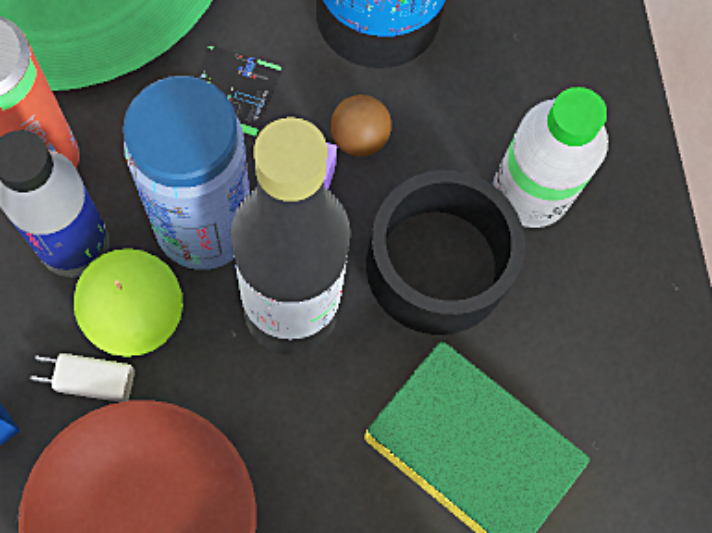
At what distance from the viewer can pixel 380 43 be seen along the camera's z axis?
64.0 cm

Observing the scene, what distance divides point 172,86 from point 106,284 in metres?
0.125

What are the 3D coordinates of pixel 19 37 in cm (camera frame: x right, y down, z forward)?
(-18.2, -12.3, 51.0)

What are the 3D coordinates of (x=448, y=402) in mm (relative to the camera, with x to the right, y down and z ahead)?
(55, 81, 564)

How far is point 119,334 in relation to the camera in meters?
0.545

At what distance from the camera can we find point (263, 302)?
503mm

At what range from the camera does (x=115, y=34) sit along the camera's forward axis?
2.146 feet

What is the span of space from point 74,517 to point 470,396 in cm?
24.7

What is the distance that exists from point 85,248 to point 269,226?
188 mm

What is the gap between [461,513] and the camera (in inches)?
21.84

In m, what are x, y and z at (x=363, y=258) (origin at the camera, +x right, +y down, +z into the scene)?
(0.005, -0.005, 0.624)

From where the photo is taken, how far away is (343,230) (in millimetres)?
469

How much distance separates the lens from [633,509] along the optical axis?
58.3 centimetres

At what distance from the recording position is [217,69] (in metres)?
0.661

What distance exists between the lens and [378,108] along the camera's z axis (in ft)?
2.029
